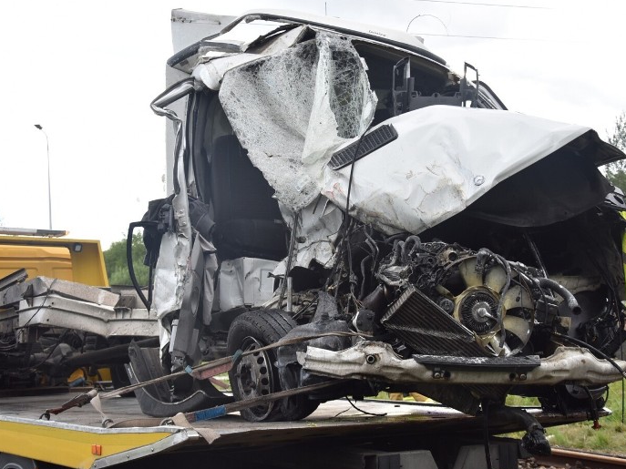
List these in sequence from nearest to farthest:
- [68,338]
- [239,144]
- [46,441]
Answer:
[46,441], [239,144], [68,338]

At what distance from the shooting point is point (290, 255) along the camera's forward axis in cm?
523

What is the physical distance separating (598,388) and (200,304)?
2570mm

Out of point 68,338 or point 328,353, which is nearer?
point 328,353

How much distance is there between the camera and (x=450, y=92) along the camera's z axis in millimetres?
6009

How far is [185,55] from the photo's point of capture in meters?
6.25

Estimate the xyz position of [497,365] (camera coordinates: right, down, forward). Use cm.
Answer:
(87, 62, 414)

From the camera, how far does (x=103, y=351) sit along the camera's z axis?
823cm

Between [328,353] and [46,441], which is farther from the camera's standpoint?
[46,441]

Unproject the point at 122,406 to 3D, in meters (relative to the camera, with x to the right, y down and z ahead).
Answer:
(-1.53, 1.39, 7.16)

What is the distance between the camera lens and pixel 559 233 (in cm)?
532

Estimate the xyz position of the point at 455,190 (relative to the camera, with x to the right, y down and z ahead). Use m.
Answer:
(0.71, -0.22, 4.41)

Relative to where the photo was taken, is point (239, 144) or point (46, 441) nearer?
point (46, 441)

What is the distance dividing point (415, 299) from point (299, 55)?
6.55ft

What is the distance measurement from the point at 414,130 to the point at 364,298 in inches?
36.9

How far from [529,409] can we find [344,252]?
70.7 inches

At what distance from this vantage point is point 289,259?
523cm

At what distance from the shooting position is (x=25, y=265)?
30.3ft

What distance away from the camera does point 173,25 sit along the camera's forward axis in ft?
24.7

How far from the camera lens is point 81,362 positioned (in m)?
8.46

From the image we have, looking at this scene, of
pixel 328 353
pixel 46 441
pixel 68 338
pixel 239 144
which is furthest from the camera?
pixel 68 338

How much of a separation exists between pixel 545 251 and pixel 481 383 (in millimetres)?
1478

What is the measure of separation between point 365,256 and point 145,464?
1643 mm
